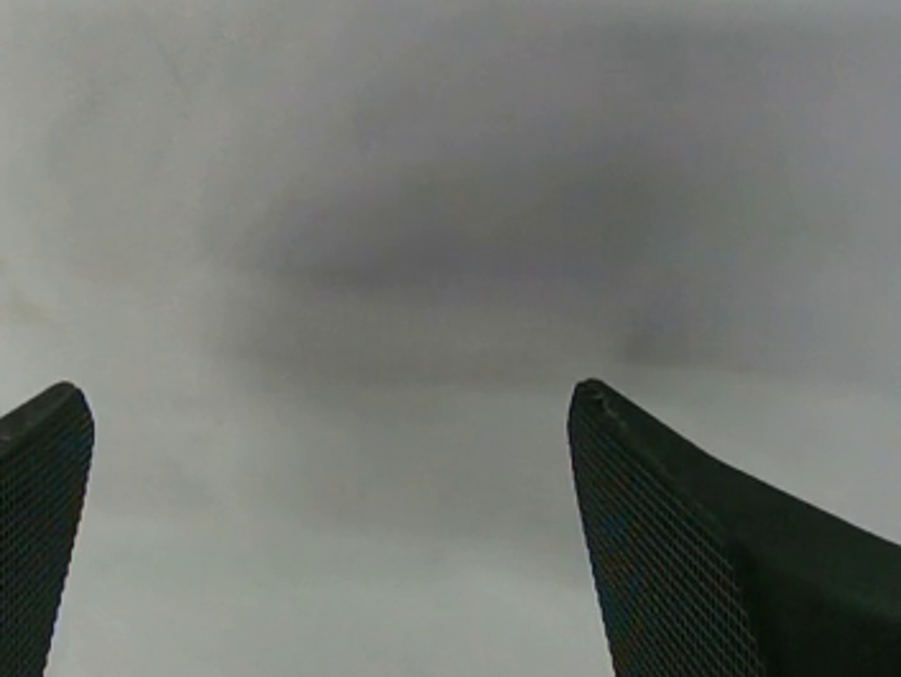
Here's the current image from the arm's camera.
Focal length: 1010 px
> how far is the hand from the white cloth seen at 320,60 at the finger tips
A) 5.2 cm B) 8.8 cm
A
